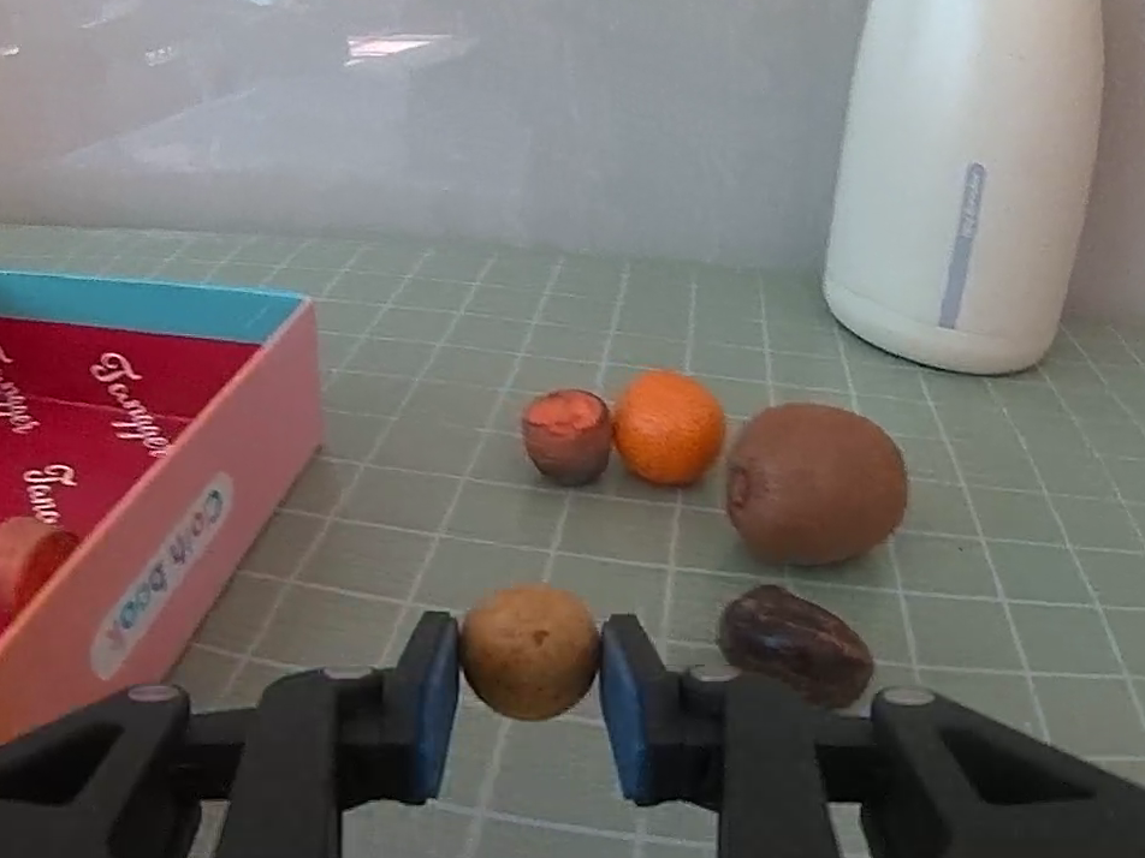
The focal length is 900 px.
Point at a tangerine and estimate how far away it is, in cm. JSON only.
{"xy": [668, 428], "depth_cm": 29.6}
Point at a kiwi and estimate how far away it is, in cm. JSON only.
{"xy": [814, 477], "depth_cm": 25.4}
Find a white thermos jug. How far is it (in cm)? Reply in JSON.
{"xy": [982, 54], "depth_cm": 33.4}
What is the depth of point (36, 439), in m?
0.32
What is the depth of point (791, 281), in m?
0.49
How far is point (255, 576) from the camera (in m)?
0.26
